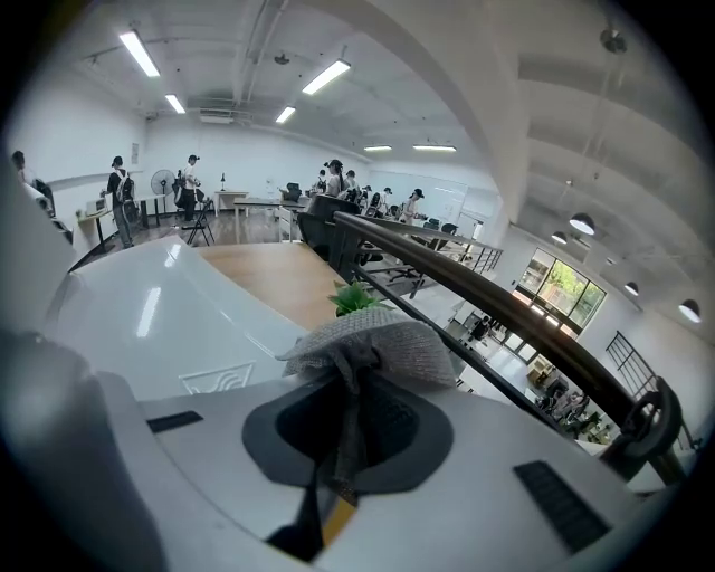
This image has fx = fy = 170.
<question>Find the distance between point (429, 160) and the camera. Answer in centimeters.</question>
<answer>Approx. 414.9 centimeters.</answer>
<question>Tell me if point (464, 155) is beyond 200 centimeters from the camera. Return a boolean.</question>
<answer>True</answer>
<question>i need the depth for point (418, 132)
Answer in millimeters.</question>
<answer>Approx. 3575 millimeters.</answer>
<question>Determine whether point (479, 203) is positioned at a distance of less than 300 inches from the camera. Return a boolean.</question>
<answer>True</answer>
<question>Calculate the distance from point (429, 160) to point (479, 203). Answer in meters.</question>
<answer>Approx. 1.945 meters.</answer>
